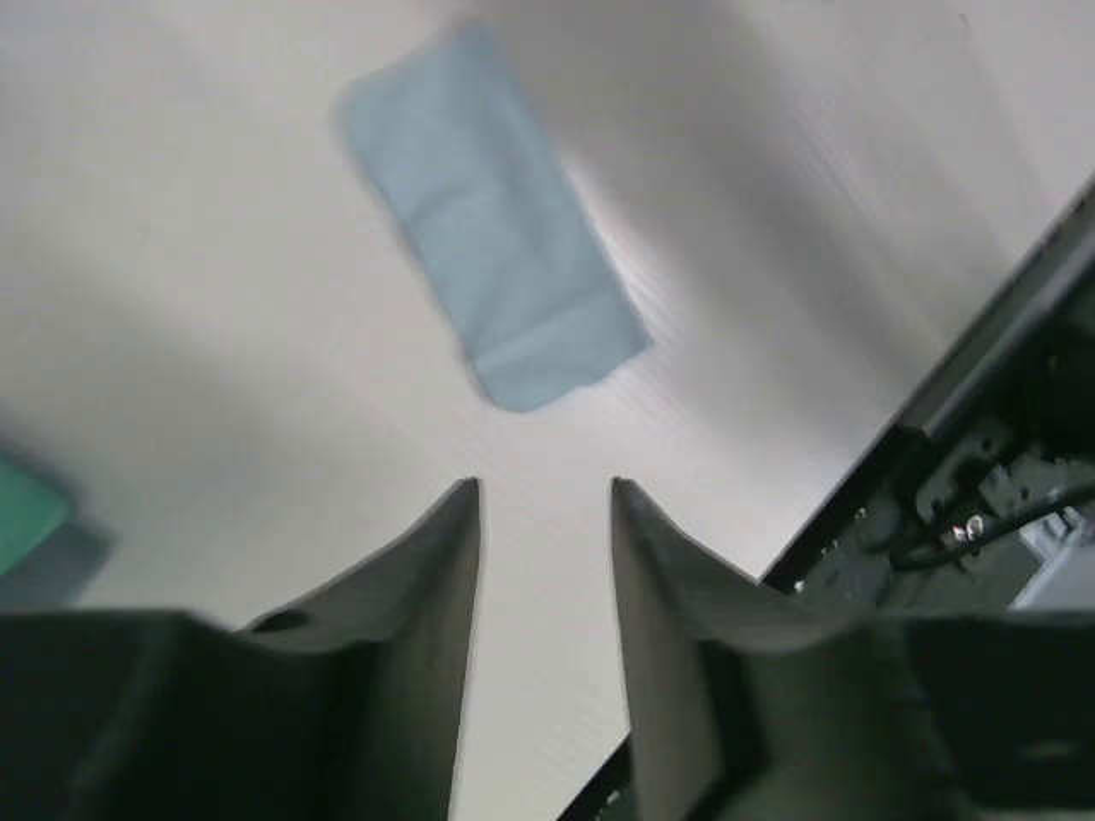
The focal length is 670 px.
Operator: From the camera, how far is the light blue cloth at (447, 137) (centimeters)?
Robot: roughly 24.7 centimeters
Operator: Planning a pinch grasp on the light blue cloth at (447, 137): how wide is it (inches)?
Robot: roughly 2.6 inches
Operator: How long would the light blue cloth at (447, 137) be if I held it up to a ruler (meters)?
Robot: roughly 0.137 meters
